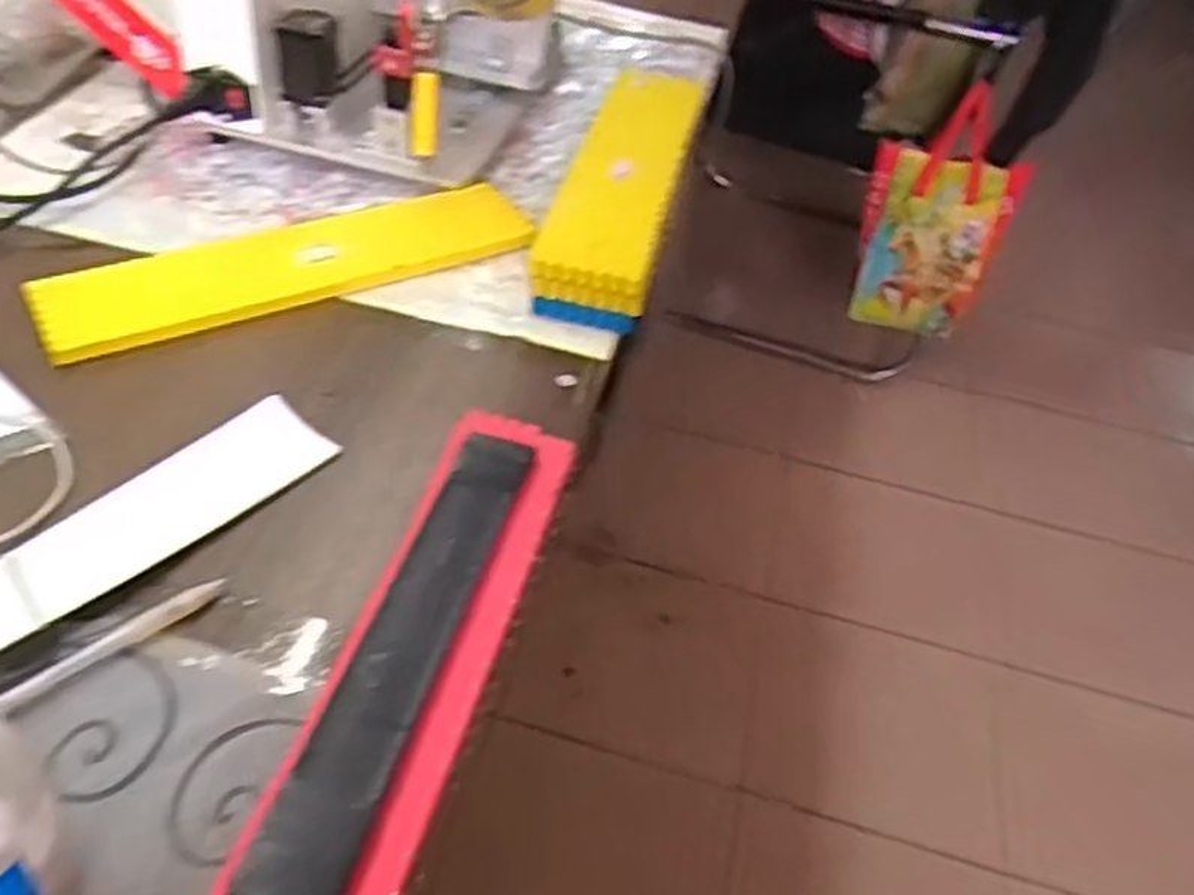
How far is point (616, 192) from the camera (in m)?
0.785
